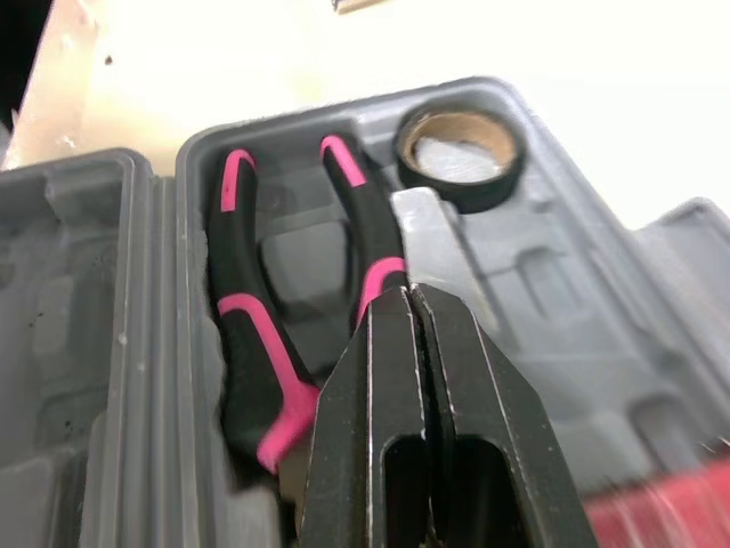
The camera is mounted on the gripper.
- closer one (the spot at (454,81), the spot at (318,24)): The spot at (454,81)
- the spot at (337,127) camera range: 0.151 metres
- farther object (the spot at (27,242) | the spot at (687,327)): The spot at (27,242)
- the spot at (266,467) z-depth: 0.096 metres
